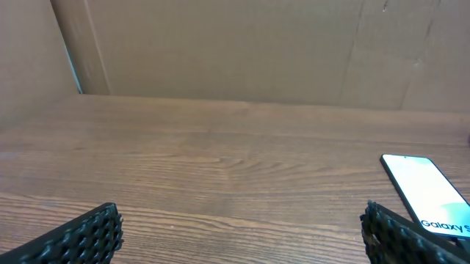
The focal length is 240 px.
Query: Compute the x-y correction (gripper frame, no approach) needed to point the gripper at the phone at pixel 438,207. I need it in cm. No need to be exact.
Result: Shift 26cm to the right and 15cm down.
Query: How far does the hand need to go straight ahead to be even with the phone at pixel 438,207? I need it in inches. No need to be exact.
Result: Around 6in to go.
